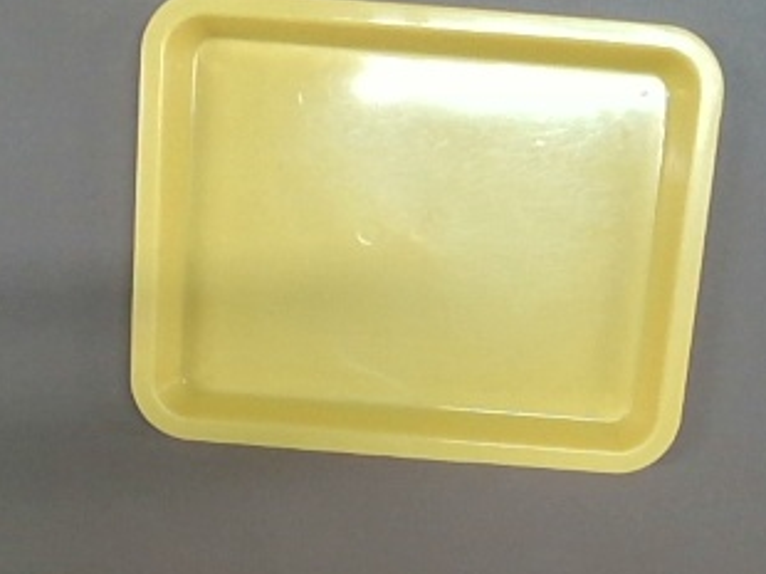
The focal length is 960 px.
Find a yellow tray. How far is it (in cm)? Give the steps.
Pixel: (423, 231)
Opposite edges: (133, 209), (702, 254)
Size in pixels = √((702 − 133)² + (254 − 209)²) = 571 px
Real size ≈ 33.6 cm
Distance = focal length × real size ÷ size in pixels = 960 × 33.6 ÷ 571 = 56.5 cm
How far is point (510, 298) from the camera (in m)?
0.594
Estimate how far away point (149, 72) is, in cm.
54.8
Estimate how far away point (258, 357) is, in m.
0.603
